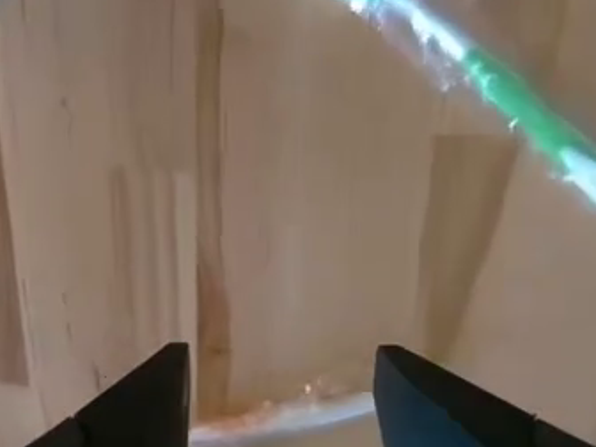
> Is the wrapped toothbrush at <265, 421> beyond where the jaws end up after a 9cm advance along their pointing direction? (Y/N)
Y
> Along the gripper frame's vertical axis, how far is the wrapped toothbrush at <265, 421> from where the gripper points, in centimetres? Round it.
down by 10cm
